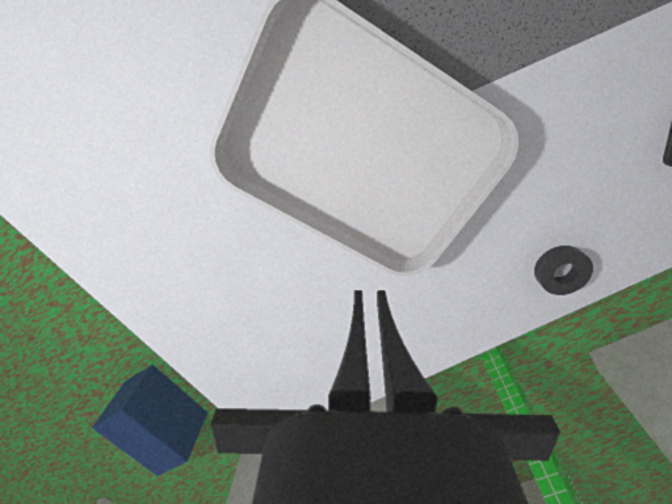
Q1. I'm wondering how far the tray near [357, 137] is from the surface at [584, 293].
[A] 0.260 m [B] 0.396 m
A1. B

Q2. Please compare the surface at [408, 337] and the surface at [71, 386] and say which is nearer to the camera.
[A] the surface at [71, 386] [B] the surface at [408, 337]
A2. B

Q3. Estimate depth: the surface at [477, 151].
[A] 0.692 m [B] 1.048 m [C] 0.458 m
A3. C

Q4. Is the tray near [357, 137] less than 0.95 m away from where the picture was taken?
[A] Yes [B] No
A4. A

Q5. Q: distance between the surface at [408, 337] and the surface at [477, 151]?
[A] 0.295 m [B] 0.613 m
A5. A

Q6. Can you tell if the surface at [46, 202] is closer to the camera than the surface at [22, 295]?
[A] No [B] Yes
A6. B

